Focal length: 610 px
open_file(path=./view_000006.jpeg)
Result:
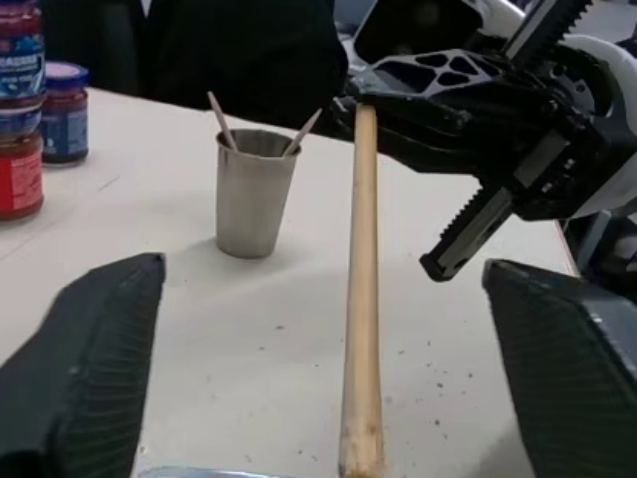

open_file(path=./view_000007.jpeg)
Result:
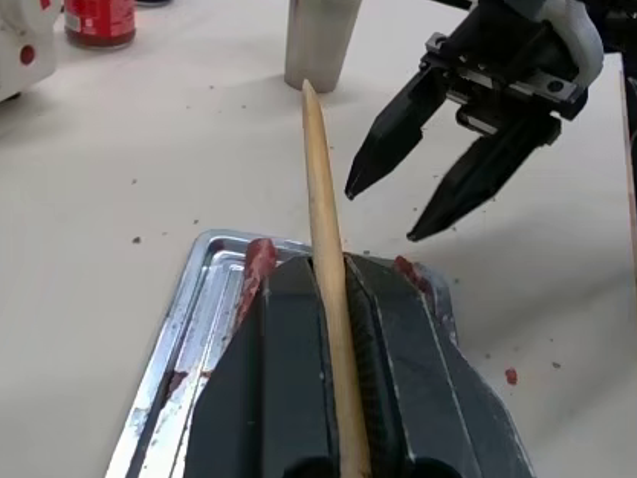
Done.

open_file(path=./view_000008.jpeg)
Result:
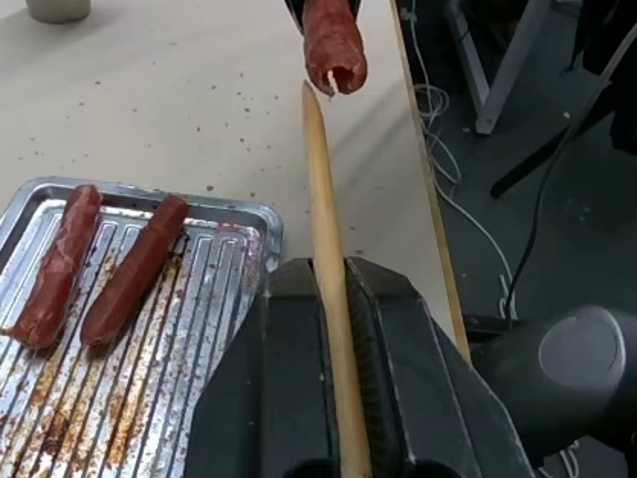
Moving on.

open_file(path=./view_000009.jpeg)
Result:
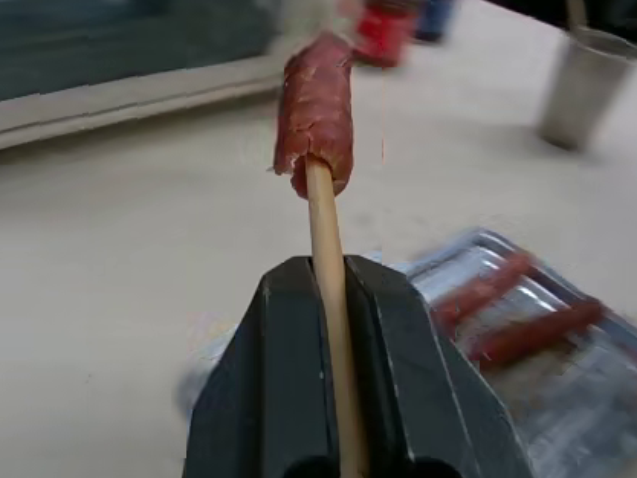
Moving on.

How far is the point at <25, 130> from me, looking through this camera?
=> The point at <25, 130> sits about 0.36 meters away.
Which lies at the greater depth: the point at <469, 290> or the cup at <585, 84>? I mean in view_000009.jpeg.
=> My answer is the cup at <585, 84>.
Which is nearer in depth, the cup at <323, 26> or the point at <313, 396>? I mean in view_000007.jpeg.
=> The closer one is the point at <313, 396>.
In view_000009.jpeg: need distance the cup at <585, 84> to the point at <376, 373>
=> Close to 0.51 meters.
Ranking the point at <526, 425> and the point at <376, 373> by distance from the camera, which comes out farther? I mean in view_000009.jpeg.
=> The point at <526, 425>.
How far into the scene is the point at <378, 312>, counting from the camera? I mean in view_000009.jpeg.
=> Around 0.08 meters.
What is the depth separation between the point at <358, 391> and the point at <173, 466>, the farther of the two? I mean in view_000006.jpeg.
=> The gap is 0.16 meters.
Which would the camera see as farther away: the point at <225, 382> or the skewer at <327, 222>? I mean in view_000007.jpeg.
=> The skewer at <327, 222> lies farther out.
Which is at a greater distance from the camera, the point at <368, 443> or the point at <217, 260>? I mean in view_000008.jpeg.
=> The point at <217, 260>.
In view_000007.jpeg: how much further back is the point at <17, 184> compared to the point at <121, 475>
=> Approximately 0.15 meters.
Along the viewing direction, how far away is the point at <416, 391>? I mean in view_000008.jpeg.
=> Its depth is about 0.07 meters.
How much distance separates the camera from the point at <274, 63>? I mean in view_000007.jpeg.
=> Depth: 0.56 meters.
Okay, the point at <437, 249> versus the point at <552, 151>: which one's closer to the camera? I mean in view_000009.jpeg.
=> The point at <437, 249>, by the look of it.
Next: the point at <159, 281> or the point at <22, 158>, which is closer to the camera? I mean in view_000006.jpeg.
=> That's the point at <159, 281>.
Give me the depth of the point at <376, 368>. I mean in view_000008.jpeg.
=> Roughly 0.07 meters from the viewpoint.
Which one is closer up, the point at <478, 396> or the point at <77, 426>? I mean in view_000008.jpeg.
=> Looks like the point at <478, 396>.
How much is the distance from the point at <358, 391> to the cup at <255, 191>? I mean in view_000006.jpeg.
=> The distance is about 0.34 meters.
